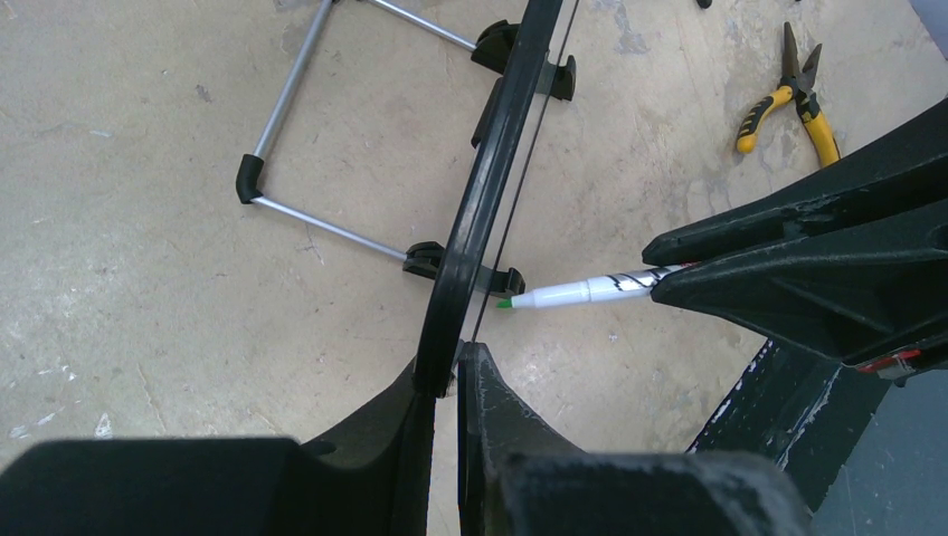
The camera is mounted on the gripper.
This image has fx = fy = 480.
How far from the camera would you say the marker is?
Answer:
17.5 cm
Which direction and how far sideways to align the fingertips with the marker?
Answer:
right: 6.1 cm
